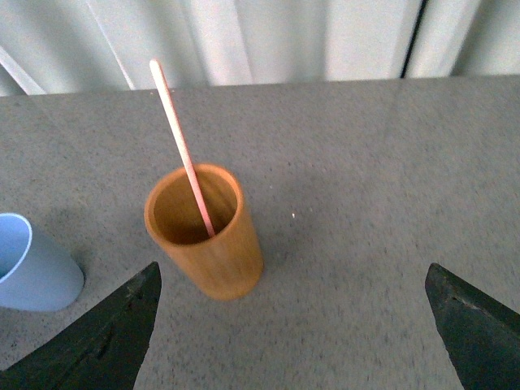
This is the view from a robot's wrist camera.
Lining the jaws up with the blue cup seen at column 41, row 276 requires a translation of 21 cm left and 14 cm down.
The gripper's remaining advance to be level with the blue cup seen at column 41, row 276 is 14 cm.
